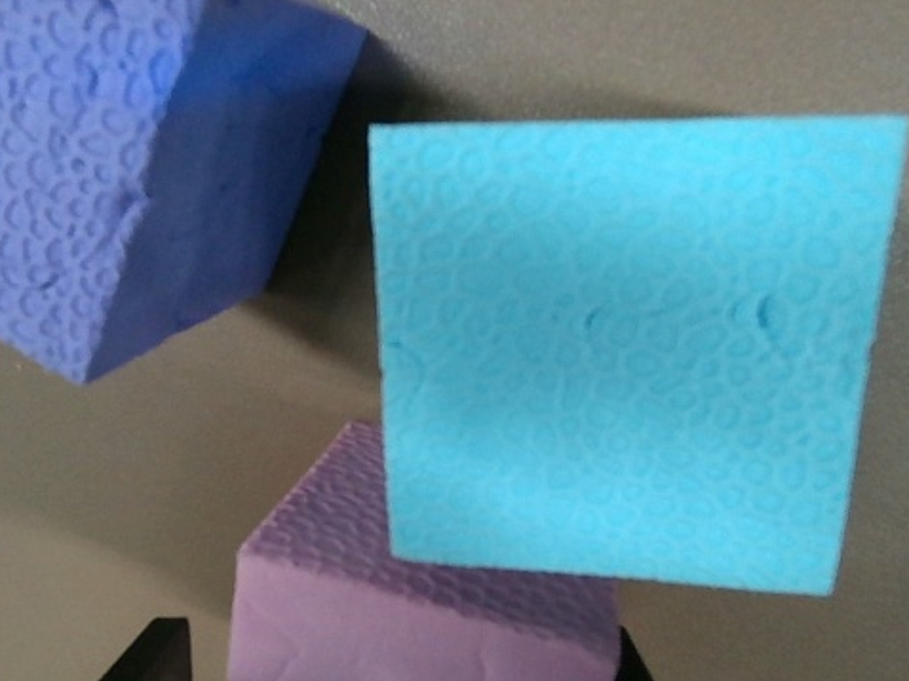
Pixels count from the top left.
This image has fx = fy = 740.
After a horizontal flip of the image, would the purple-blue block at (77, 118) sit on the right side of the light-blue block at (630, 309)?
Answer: yes
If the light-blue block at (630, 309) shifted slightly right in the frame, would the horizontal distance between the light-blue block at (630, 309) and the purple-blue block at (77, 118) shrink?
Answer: no
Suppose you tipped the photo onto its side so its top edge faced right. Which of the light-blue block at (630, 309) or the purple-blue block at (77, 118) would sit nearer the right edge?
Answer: the purple-blue block
